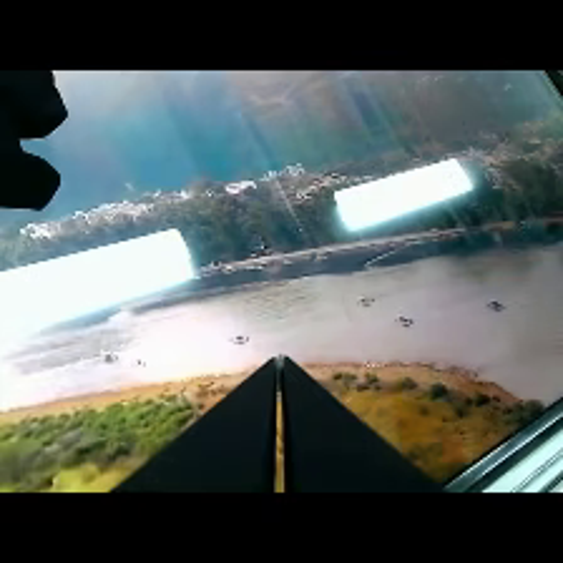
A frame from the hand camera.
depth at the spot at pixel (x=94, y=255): 20.2 inches
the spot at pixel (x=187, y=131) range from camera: 24.0 inches
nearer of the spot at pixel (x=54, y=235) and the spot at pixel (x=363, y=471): The spot at pixel (x=363, y=471)
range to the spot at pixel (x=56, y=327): 18.6 inches
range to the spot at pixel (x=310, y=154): 26.3 inches
